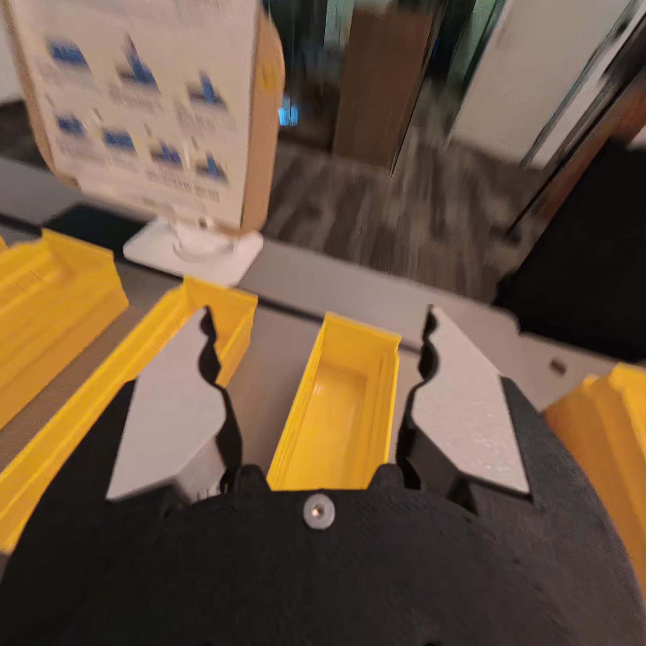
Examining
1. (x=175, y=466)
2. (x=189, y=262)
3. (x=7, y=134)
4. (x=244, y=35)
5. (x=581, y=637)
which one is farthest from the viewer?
(x=7, y=134)

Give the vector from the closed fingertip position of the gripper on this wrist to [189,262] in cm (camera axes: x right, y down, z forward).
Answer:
(-25.1, -10.1, 36.0)

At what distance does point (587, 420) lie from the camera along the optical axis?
1.279ft

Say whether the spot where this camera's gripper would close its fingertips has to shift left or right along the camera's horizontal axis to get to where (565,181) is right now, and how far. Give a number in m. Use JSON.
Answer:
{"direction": "right", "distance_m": 1.954}

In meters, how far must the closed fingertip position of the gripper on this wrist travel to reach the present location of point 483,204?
2.947

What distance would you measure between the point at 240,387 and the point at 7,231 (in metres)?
0.532

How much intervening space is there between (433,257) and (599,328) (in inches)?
50.28

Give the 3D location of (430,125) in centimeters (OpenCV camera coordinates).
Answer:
(143.1, -263.1, 360.8)

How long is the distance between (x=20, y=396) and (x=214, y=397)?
1.339ft

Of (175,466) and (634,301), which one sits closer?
(175,466)

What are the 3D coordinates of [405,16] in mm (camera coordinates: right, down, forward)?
(539, -1992, 1762)

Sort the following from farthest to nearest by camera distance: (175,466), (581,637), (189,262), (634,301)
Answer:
(634,301) > (189,262) > (175,466) > (581,637)

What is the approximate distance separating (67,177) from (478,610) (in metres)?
0.585

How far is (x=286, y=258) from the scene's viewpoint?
0.567m

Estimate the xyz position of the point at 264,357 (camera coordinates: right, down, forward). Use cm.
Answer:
(-9.2, 5.4, 42.5)

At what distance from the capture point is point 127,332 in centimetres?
41.2

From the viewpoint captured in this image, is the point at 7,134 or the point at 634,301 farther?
the point at 7,134

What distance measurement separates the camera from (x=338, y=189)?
7.312 feet

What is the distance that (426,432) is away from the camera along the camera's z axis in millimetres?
68

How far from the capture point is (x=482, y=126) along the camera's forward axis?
318.1cm

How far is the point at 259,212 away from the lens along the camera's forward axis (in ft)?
1.217

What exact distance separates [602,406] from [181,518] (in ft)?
1.737

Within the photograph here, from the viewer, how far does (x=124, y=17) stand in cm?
29.0

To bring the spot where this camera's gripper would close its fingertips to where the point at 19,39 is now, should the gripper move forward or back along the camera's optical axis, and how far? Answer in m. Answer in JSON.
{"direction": "forward", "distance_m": 0.166}

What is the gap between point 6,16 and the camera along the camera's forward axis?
31.1cm

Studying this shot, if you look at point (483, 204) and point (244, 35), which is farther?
point (483, 204)

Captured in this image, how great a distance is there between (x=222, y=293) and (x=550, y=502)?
36.5 centimetres
